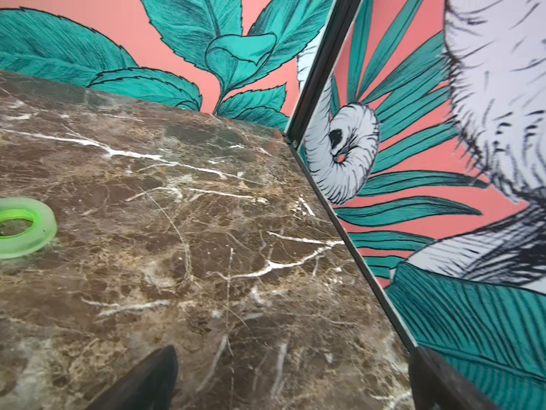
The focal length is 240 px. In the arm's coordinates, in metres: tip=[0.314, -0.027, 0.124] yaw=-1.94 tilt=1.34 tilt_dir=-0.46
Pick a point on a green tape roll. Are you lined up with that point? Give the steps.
Green tape roll: at (6, 228)
Going straight down, the gripper lands: below the picture
Error right in the picture ≈ -0.203 m
Error up in the picture ≈ 0.110 m
Picture right, in the arm's axes = (cos(yaw), sin(yaw)) = (cos(-1.94), sin(-1.94)) = (-0.361, -0.933)
Picture up, in the arm's axes = (-sin(yaw), cos(yaw)) = (0.933, -0.361)
Move = error right · picture right + error up · picture up = -0.203 · (-0.361, -0.933) + 0.110 · (0.933, -0.361) = (0.176, 0.150) m
Target = tip + move = (0.314, -0.027) + (0.176, 0.150) = (0.490, 0.123) m
Distance to move = √(0.176² + 0.150²) = 0.231 m
Lined up (within 0.02 m)? 0.231 ≥ 0.02, so no
